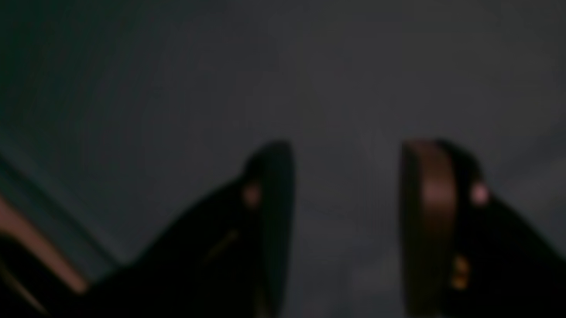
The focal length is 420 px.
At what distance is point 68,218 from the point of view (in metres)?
0.267

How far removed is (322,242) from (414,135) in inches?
2.94

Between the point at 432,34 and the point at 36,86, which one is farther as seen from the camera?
the point at 36,86

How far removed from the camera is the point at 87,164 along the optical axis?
25.2 centimetres

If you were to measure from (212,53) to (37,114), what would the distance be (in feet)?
0.351

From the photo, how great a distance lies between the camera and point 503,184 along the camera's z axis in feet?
0.609

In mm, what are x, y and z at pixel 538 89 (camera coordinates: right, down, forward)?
(112, -31, 172)

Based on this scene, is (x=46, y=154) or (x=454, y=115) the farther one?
(x=46, y=154)

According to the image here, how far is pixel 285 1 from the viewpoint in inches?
7.84

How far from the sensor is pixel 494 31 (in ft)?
0.569

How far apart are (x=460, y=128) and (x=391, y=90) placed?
0.120ft

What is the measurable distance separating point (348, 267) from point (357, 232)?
22 millimetres

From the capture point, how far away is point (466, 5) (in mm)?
175

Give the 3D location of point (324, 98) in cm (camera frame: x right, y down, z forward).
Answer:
(2.0, -2.8, 20.4)

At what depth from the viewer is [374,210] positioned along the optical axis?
0.685ft

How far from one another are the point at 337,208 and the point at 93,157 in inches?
5.32

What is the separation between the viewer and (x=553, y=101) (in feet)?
0.562

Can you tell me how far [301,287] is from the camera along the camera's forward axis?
0.761ft

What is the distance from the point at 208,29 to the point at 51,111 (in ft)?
0.332

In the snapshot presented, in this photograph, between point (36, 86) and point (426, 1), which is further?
point (36, 86)

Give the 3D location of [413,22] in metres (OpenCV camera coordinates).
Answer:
(0.057, -0.059, 0.183)
